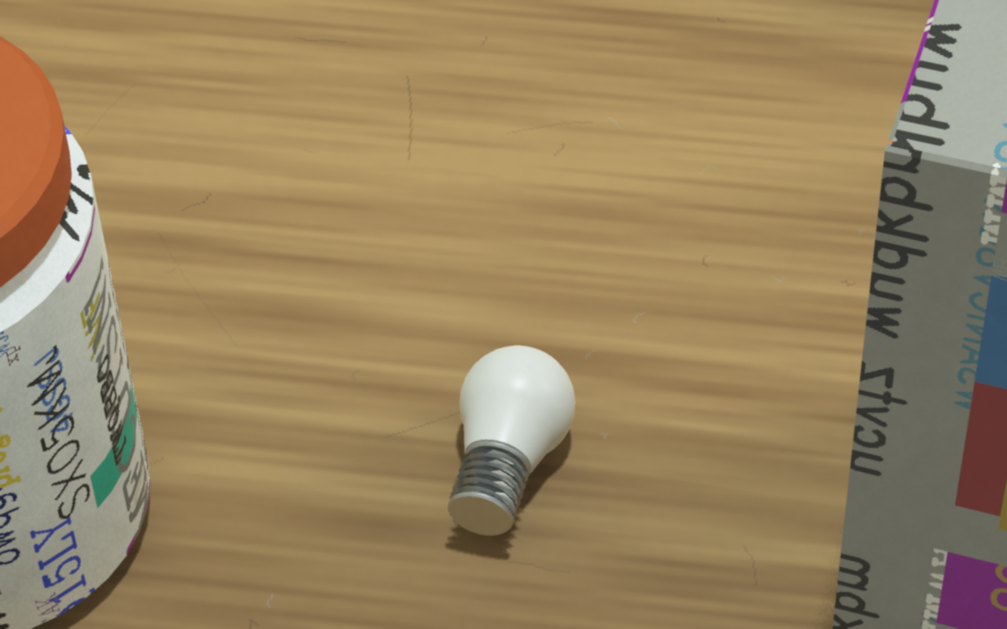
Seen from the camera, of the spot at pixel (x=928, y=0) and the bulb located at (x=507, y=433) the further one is the spot at pixel (x=928, y=0).
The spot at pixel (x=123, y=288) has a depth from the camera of 0.634 metres.
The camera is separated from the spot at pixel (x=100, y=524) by 0.566 metres.
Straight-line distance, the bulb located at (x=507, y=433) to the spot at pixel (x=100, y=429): 0.083 metres.
